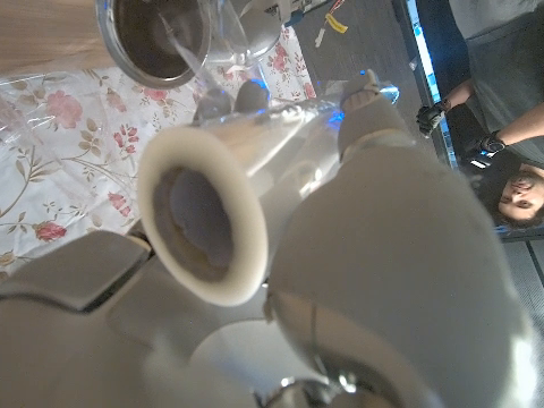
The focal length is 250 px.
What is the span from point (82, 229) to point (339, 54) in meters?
1.762

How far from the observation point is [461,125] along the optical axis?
154.2 centimetres

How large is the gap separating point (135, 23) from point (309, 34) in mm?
1561

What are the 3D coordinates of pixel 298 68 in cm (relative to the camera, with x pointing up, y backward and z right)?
(53.8, -111.9, 10.8)

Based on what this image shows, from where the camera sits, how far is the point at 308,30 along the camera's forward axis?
1488 millimetres

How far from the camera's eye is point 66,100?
1.515ft

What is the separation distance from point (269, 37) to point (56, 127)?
1.441 ft

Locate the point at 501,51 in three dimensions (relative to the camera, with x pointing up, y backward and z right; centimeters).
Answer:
(52.1, -103.1, 84.4)

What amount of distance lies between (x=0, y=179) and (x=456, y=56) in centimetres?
167.2

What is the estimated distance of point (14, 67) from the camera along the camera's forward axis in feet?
1.257

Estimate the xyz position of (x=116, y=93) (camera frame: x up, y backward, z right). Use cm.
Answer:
(22.3, -53.1, -34.3)

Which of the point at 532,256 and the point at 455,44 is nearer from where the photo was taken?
the point at 455,44

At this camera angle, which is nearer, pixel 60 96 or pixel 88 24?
pixel 88 24

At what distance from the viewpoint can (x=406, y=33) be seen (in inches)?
60.64

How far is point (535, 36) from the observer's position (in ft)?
3.153

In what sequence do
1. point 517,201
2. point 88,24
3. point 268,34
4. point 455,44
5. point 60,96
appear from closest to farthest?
point 268,34 → point 88,24 → point 60,96 → point 517,201 → point 455,44

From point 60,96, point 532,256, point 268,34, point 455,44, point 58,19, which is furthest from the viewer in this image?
point 532,256

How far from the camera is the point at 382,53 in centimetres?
172.6

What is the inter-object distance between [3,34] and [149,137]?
27.0 centimetres

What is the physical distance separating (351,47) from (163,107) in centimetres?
157.1

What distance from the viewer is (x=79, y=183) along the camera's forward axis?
463 millimetres

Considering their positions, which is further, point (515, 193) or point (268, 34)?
point (515, 193)

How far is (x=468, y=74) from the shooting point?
1.229m
